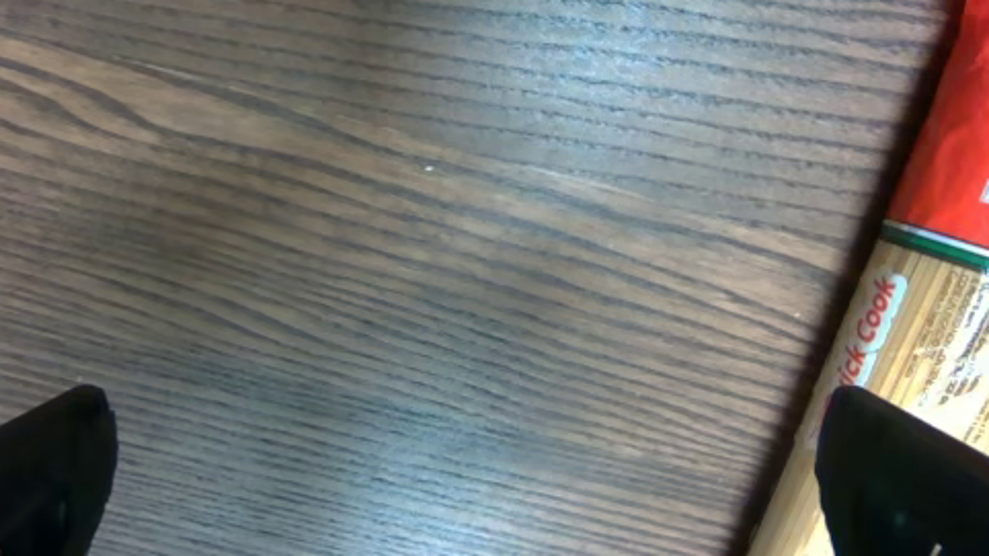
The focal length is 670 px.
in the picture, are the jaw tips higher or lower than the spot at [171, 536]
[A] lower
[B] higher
[B] higher
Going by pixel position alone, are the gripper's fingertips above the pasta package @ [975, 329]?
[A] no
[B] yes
[A] no
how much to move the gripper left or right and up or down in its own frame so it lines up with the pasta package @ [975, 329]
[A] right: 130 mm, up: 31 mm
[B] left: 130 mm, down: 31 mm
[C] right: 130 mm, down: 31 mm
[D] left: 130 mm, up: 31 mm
[C] right: 130 mm, down: 31 mm
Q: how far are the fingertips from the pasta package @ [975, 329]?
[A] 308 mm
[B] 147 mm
[B] 147 mm
